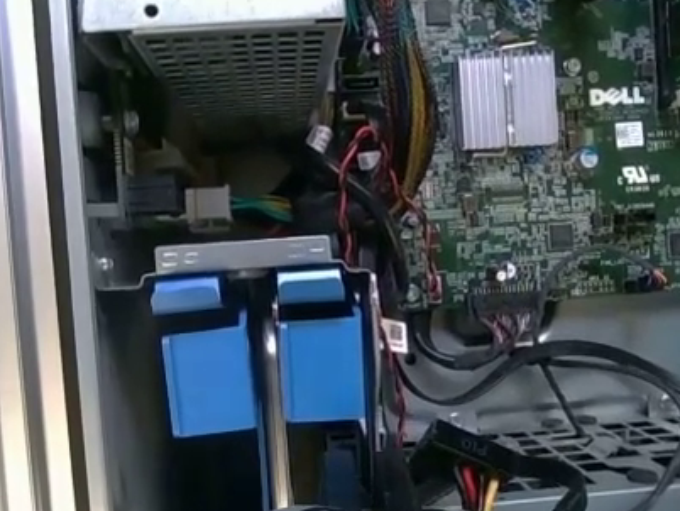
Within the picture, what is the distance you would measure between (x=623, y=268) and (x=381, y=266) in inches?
5.10

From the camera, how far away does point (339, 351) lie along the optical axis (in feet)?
0.559

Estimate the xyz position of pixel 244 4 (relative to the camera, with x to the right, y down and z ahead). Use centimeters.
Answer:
(-2.3, -5.9, 16.0)

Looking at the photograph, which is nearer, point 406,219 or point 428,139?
point 428,139

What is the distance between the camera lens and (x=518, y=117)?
31.1 centimetres

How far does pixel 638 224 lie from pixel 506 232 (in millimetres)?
64

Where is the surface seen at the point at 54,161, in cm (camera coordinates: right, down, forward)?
(-6.6, -2.2, 15.4)

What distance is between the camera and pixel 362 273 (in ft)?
0.571

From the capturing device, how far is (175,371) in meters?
0.167

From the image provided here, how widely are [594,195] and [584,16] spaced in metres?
0.083

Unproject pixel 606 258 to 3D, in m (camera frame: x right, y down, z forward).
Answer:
(0.125, 0.001, 0.319)

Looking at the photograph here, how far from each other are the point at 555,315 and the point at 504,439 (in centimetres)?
6.5

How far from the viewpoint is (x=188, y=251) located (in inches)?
6.62

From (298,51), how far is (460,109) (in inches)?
5.57

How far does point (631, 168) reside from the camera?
32.0cm

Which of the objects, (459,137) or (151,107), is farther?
(459,137)

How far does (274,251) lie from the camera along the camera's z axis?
169mm

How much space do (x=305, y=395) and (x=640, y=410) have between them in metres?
0.230

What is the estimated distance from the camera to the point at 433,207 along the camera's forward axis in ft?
1.022

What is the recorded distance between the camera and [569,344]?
0.312 metres

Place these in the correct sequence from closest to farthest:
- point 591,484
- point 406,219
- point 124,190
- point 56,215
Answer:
1. point 56,215
2. point 124,190
3. point 591,484
4. point 406,219

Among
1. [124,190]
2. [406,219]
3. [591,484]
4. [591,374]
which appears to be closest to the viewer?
[124,190]

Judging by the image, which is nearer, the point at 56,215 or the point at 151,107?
the point at 56,215
